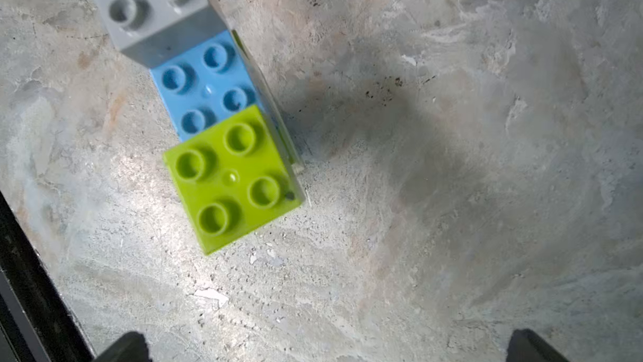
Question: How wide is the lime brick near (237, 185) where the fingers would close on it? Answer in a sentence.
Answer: The lime brick near (237, 185) is approximately 1.2 in in width.

